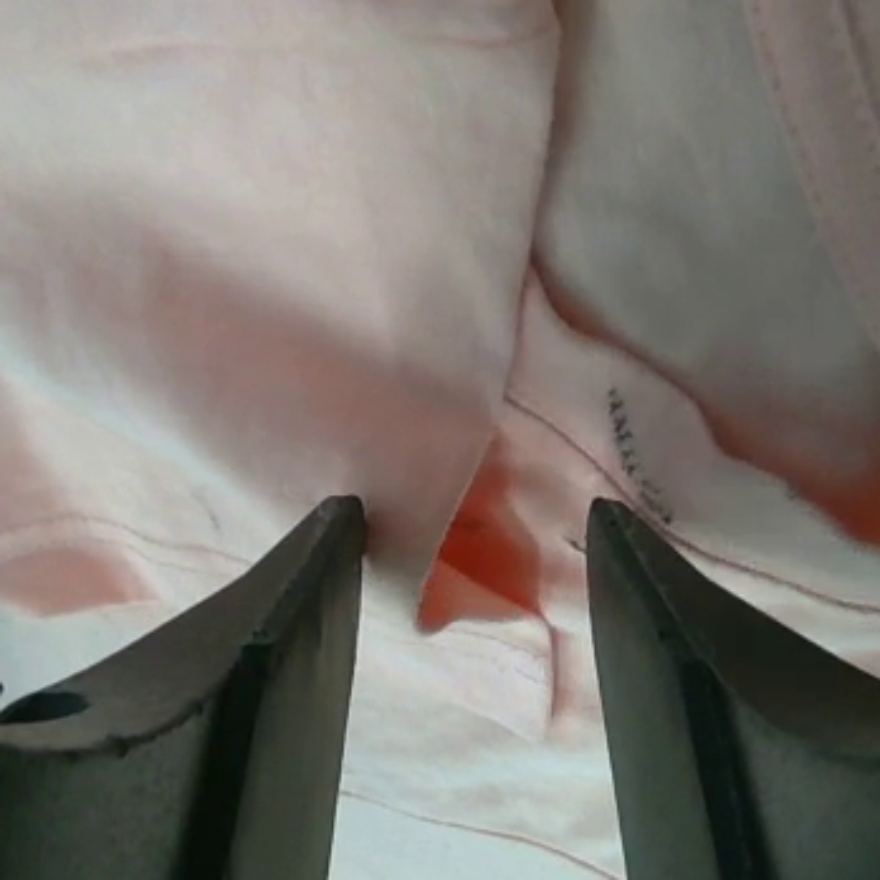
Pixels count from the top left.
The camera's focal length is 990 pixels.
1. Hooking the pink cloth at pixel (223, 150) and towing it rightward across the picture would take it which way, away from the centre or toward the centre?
toward the centre
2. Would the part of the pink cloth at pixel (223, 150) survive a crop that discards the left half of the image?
no
